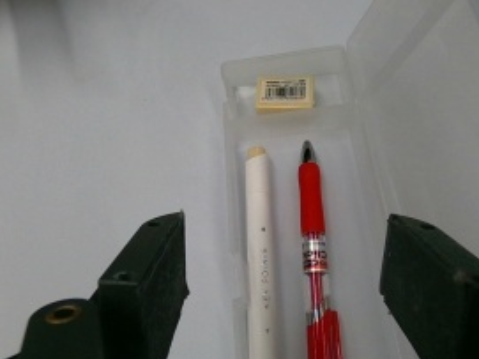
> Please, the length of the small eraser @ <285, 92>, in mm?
32mm
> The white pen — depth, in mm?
177mm
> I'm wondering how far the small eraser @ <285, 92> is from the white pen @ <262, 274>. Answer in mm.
105mm
